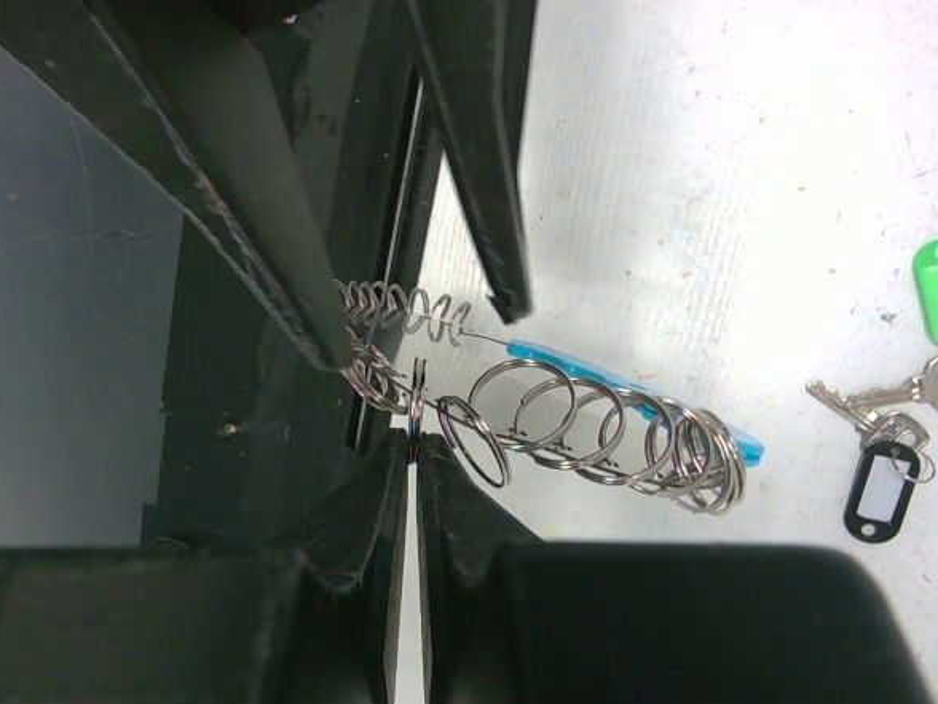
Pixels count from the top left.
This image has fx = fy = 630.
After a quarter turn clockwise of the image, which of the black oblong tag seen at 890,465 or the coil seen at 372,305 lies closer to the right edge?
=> the coil
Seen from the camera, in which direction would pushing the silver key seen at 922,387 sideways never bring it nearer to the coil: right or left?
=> right
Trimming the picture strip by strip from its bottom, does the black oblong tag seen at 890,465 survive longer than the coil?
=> no
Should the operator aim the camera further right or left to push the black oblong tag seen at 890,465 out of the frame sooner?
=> left
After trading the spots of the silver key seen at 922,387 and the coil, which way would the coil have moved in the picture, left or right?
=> right
